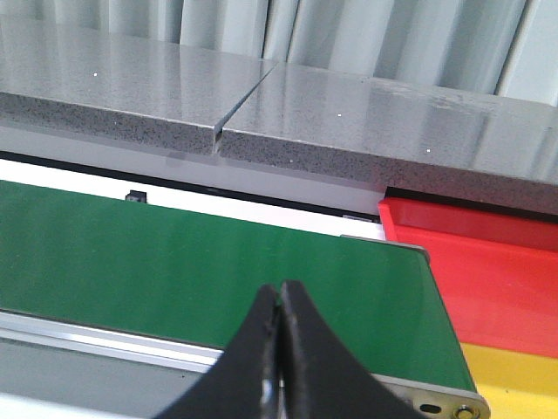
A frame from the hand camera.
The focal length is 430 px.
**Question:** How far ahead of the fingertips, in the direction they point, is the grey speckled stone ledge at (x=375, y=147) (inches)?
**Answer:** 16.3 inches.

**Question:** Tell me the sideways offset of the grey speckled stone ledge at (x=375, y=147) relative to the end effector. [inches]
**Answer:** 4.7 inches right.

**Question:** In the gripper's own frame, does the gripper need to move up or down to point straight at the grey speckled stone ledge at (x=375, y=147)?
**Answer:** Down.

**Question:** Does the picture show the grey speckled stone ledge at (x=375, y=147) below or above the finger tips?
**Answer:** Above.

